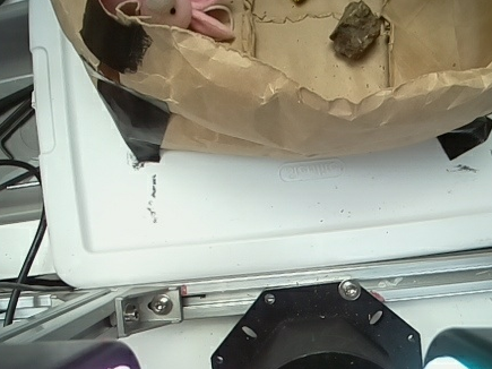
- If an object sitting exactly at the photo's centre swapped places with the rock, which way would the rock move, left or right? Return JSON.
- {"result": "left"}
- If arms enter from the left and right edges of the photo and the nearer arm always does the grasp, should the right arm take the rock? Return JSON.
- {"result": "yes"}
